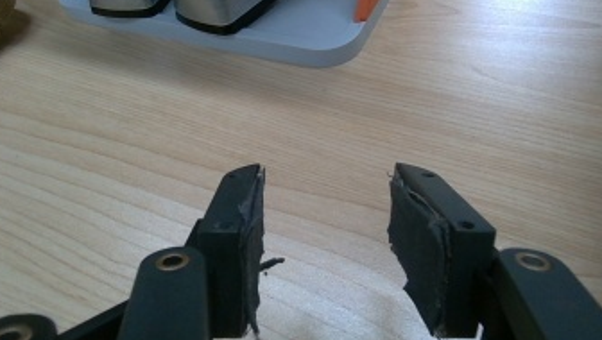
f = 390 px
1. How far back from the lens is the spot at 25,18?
~11.9 in
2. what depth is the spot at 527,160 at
~6.6 in
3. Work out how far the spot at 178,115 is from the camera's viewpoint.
~8.4 in
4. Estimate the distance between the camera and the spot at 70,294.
~6.2 in
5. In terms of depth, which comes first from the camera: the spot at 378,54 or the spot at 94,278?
the spot at 94,278
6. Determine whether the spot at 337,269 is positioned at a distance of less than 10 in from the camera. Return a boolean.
true
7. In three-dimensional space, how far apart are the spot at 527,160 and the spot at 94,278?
~7.5 in
